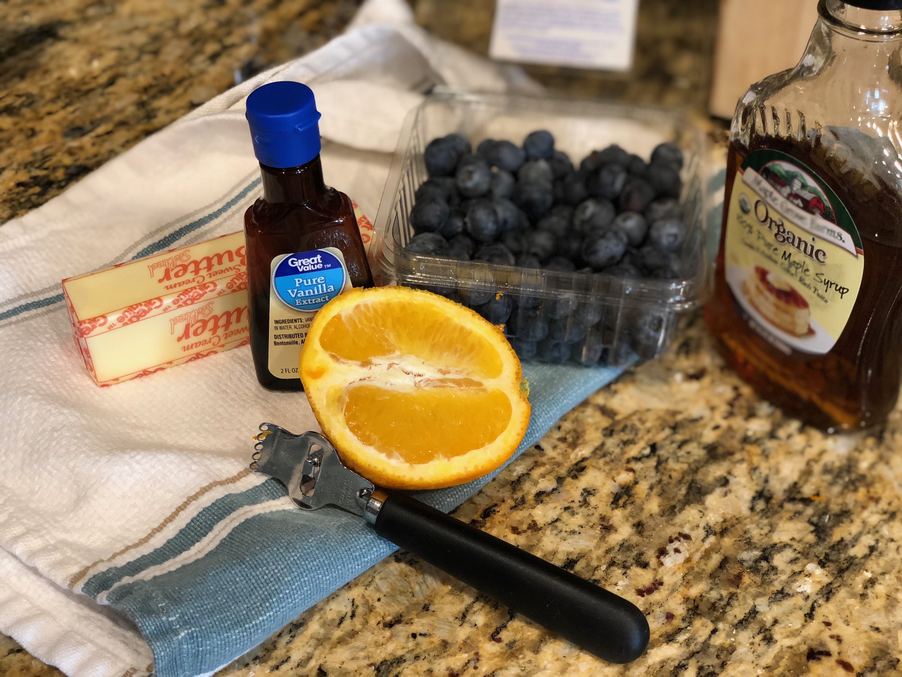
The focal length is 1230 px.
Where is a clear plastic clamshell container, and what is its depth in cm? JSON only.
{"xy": [551, 293], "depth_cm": 48.8}
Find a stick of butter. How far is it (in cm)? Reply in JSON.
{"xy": [160, 309], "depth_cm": 46.9}
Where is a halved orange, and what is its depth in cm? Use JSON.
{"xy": [412, 388], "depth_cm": 44.2}
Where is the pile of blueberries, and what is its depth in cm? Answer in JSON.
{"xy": [554, 236], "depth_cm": 52.7}
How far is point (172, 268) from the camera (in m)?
0.48
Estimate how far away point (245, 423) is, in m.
0.47
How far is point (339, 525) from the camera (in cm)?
43.8
